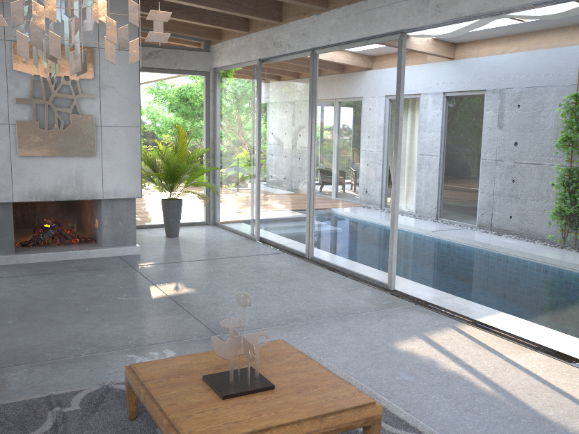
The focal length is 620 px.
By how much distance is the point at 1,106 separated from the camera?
24.4 feet

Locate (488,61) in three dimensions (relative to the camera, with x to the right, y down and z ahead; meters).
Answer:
(3.49, -2.72, 10.73)

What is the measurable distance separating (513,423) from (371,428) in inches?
42.5

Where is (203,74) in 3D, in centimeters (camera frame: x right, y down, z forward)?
(-148, -245, 1071)

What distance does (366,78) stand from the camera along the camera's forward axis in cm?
696

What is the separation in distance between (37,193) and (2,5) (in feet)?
7.24

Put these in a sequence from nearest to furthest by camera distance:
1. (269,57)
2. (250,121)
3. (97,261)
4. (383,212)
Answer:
(383,212) < (97,261) < (269,57) < (250,121)

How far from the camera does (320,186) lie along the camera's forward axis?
7.96m

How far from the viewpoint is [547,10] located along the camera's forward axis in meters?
8.02

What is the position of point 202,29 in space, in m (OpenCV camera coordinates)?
(-1.41, -3.03, 10.05)

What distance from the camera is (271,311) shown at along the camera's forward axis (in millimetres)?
5877

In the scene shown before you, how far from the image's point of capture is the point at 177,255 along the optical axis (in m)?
8.40

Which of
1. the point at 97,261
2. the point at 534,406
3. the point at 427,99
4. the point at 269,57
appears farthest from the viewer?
the point at 427,99

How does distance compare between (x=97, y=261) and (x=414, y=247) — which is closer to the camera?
(x=97, y=261)

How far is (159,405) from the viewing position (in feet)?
10.1

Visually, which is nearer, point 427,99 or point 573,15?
point 573,15

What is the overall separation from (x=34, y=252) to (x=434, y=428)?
5972mm

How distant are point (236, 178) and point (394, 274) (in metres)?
4.20

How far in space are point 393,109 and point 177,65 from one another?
201 inches

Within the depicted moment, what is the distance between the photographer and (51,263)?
25.6ft

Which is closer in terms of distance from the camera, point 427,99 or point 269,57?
point 269,57

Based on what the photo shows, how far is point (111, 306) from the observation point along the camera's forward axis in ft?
19.6

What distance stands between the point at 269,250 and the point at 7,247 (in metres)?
3.40
